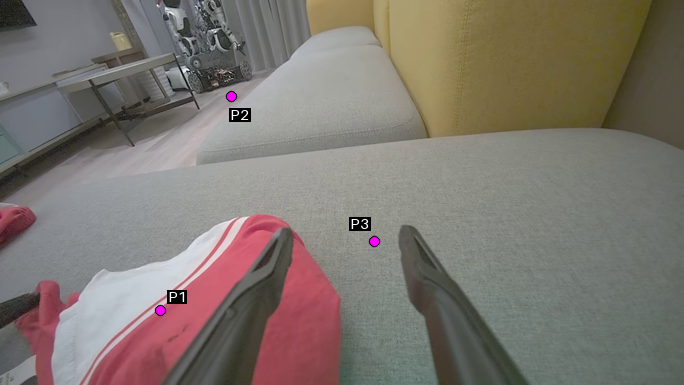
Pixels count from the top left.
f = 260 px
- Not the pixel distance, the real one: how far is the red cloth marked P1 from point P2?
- 2821 millimeters.
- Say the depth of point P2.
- 2526 millimeters.
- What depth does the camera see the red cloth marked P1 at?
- 163 millimeters.
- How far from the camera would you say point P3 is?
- 236 millimeters.
